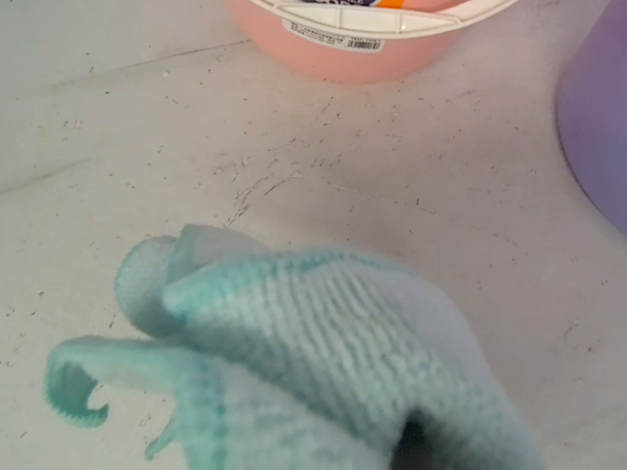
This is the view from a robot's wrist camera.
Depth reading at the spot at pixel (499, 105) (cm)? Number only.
35.3
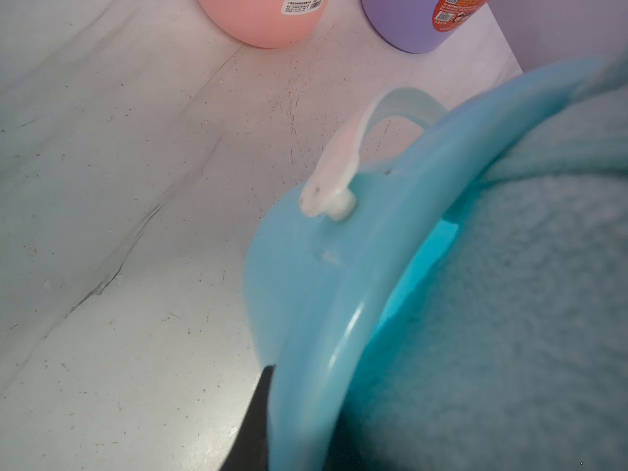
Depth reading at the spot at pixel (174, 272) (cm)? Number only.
25.9
